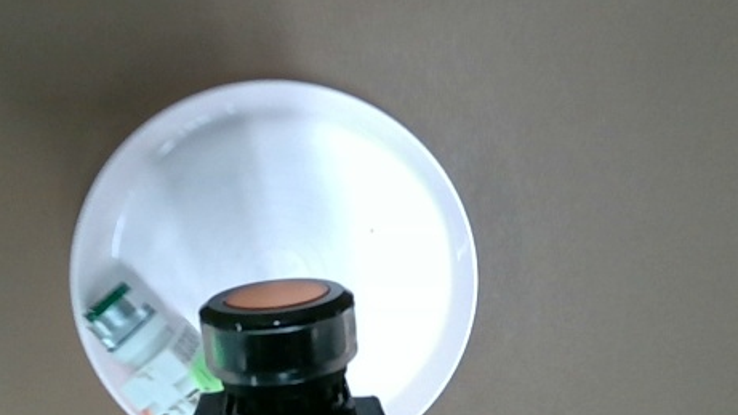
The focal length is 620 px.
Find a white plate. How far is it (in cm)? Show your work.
Pixel: (256, 181)
Edges: (71, 271), (474, 248)
Size in the image = sqrt((474 - 71)^2 + (271 - 248)^2) = 404 px
True size: about 18.3 cm
Distance = focal length * true size / size in the image = 620 * 18.3 / 404 = 28.1 cm
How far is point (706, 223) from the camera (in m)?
0.30
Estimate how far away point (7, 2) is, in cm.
27.7
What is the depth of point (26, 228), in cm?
29.2
